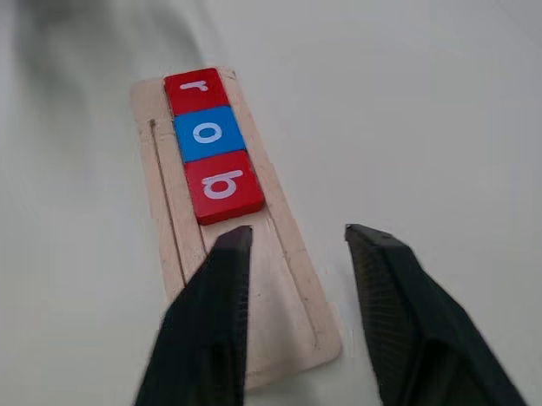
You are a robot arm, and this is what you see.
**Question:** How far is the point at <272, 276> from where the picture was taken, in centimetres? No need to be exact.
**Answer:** 14

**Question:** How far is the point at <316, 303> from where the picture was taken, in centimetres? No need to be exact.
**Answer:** 13

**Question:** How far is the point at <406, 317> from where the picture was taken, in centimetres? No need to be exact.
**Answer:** 6

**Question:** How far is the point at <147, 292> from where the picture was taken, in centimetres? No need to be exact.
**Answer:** 14

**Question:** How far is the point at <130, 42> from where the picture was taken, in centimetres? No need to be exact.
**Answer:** 22

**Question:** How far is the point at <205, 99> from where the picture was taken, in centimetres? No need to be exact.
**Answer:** 18

